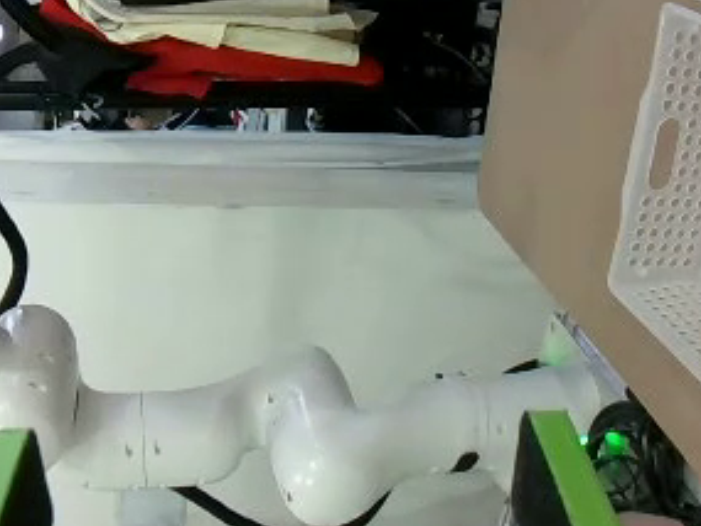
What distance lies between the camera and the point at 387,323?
2162 mm

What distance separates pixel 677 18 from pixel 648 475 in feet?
1.758

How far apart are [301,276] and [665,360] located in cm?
140.7

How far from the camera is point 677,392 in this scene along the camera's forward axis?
68.0 centimetres

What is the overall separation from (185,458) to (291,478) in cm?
11.3

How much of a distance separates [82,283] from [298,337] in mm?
524

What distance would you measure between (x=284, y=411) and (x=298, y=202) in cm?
107.5

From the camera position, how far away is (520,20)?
93.8 cm

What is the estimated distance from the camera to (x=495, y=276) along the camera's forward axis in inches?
86.40

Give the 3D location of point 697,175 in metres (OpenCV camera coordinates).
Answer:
(0.252, -0.059, 0.615)

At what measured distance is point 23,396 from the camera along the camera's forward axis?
79.6 cm

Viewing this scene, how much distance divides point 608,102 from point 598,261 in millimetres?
145

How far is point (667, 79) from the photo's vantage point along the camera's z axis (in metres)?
0.578

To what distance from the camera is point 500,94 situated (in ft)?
3.265

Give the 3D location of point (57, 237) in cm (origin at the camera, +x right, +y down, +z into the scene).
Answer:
(-63.6, -5.1, 188.0)

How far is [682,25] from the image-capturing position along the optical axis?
0.563 metres

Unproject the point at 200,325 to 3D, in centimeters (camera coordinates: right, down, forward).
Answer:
(-34.3, 14.7, 204.1)

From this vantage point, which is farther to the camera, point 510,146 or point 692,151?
point 510,146

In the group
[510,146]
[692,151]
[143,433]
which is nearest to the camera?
[692,151]

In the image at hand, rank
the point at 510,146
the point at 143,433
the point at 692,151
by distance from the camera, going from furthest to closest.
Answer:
the point at 510,146 → the point at 143,433 → the point at 692,151

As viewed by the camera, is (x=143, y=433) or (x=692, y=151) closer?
(x=692, y=151)

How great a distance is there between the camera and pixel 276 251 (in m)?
2.017
